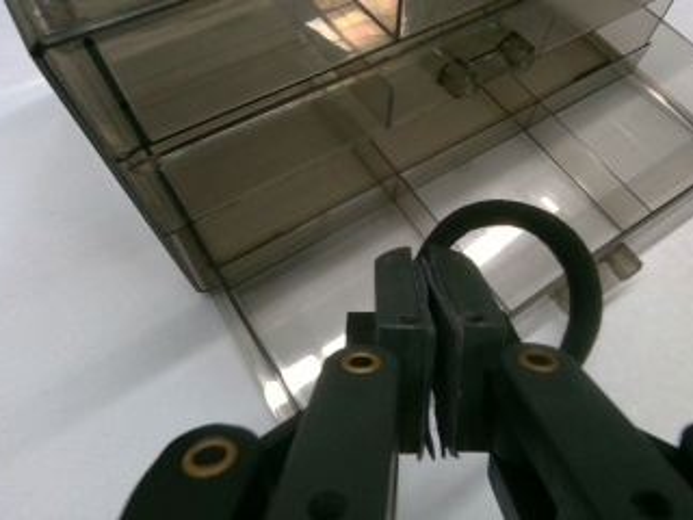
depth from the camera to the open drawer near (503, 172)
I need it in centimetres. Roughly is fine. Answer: About 20 cm.
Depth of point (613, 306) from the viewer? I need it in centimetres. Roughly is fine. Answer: About 17 cm.
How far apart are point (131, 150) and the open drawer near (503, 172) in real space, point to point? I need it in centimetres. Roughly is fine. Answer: About 15 cm.
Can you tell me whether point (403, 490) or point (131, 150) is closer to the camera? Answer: Point (131, 150).
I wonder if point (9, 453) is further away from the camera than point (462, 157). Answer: No.
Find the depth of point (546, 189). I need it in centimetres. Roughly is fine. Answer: About 19 cm.
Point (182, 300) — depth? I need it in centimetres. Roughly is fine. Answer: About 17 cm.
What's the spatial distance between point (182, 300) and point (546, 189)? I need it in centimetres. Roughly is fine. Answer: About 15 cm.
